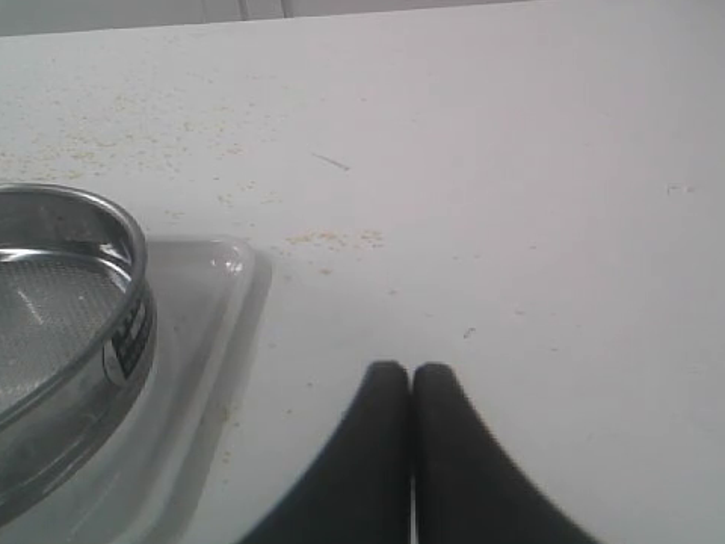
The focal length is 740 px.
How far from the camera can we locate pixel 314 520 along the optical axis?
0.076m

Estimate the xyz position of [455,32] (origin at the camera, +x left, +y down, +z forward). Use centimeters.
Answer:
(-8.1, -21.0, 63.8)

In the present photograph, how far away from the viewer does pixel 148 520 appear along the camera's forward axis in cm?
28.9

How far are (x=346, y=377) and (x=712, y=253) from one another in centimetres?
19.9

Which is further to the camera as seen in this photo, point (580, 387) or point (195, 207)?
point (195, 207)

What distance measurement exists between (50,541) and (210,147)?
0.296m

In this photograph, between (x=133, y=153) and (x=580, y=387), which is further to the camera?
(x=133, y=153)

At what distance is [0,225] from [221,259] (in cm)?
11.6

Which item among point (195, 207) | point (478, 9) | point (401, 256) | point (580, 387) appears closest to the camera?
point (580, 387)

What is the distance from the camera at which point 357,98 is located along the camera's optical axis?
55.7 centimetres

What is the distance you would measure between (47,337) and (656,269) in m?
0.299

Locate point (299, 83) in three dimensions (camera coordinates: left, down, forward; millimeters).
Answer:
(50, -150, 588)

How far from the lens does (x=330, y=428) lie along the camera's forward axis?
32.2cm

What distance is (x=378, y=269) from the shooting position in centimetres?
39.8

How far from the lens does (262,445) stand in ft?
1.049

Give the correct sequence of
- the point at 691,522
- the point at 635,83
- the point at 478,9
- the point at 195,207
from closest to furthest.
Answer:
the point at 691,522 → the point at 195,207 → the point at 635,83 → the point at 478,9

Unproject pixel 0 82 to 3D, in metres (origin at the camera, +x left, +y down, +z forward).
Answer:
(0.308, -0.163, 0.648)

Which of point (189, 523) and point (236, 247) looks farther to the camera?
point (236, 247)

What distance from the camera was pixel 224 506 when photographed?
0.981ft

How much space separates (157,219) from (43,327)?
0.108m

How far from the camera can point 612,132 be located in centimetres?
48.2

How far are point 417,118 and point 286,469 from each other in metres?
0.294

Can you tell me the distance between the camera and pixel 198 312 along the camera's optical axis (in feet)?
1.266
